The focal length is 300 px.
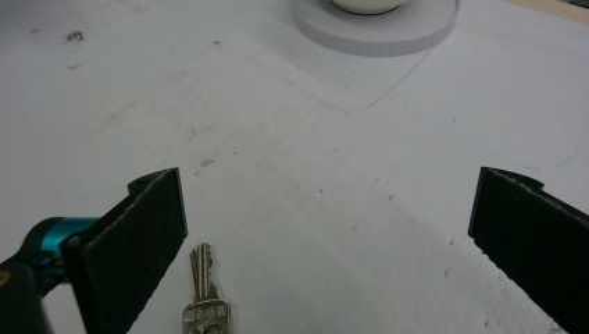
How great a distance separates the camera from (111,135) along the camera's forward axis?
23.4cm

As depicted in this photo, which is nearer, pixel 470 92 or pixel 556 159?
pixel 556 159

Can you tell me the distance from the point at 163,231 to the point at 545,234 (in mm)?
93

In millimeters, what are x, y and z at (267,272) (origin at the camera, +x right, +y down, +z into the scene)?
(-15, 59, 169)

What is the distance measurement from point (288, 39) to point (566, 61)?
9.59 inches

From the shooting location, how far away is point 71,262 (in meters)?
0.054

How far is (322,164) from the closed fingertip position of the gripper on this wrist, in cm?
9.7

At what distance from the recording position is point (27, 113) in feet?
0.830

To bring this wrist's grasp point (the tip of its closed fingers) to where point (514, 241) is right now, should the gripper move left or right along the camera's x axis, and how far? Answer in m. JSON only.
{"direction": "right", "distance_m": 0.048}

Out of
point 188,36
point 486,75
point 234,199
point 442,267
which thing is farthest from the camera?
point 188,36

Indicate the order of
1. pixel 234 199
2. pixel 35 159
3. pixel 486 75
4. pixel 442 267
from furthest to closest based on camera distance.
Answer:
pixel 486 75 → pixel 35 159 → pixel 234 199 → pixel 442 267

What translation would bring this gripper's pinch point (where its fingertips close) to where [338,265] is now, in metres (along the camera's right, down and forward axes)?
(0.016, 0.049, 0.057)

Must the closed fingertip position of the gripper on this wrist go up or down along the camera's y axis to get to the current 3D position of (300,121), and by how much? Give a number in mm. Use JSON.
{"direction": "up", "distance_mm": 41}

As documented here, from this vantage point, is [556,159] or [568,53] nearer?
[556,159]

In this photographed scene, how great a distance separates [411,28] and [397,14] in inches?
0.95

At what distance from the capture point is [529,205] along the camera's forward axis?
0.239 feet

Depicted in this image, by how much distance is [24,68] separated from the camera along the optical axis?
288 mm

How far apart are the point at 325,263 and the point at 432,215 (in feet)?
0.238

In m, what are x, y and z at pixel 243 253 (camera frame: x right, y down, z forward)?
(-0.029, 0.051, 0.176)

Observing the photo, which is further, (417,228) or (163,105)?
(163,105)

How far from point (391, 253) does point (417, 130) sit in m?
0.098

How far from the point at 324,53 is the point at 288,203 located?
158mm

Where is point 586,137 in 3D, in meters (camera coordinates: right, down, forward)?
(0.206, -0.021, 0.211)

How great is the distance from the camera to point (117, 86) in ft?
0.874

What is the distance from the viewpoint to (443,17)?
282mm

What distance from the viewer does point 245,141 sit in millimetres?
224

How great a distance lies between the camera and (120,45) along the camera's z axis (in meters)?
0.304
